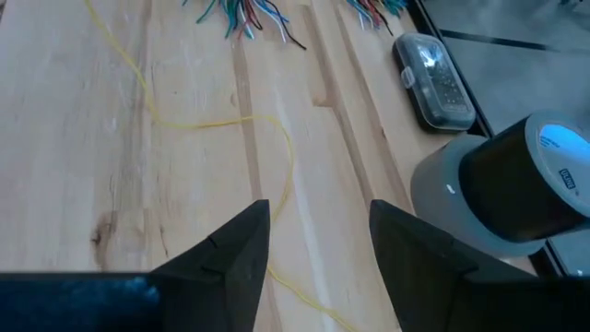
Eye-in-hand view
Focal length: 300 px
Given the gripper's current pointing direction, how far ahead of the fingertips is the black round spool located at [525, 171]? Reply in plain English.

Measured along the approach axis, the fingertips are short of the black round spool located at [525, 171] by 12.7 cm.

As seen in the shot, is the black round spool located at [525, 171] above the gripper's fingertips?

Yes.

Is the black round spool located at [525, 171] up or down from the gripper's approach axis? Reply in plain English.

In the gripper's own frame, the vertical direction toward the black round spool located at [525, 171] is down.

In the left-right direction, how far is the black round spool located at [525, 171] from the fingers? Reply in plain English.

Laterally, the black round spool located at [525, 171] lies away from the gripper tips by 17.6 cm right.

